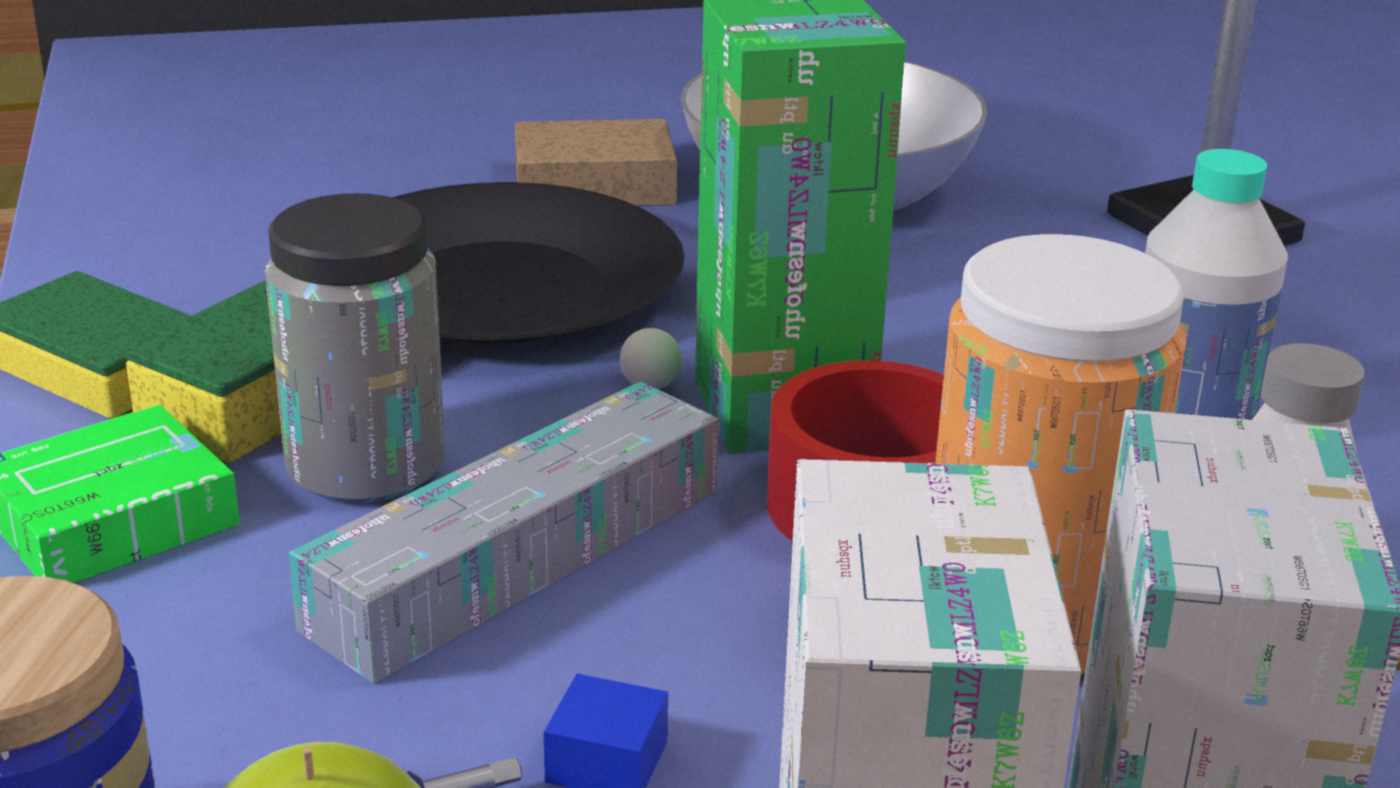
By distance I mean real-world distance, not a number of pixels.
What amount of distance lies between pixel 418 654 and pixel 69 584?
159 millimetres

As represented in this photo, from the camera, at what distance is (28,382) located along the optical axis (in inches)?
35.18

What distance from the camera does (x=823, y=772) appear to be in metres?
0.484

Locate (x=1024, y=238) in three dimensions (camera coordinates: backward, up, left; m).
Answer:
(-0.694, 0.058, -0.121)

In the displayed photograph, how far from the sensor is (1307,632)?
18.62 inches

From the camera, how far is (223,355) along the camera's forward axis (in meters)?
0.836

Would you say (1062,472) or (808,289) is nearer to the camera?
(1062,472)

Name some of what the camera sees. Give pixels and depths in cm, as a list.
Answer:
- jar [356,346]: 76.3 cm
- sponge [79,338]: 87.2 cm

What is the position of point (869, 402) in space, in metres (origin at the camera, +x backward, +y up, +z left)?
(-0.830, -0.004, -0.076)

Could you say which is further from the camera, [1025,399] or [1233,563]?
[1025,399]

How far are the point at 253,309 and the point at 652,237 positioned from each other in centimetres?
23.4

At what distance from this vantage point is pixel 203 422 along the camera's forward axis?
82.7cm

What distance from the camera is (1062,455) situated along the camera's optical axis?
0.653 m

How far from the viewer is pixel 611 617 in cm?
73.7

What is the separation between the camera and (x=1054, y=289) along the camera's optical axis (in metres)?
0.656

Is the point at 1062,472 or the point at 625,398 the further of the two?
the point at 625,398

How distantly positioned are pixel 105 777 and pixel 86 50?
88.0 centimetres

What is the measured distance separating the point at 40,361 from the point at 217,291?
128mm
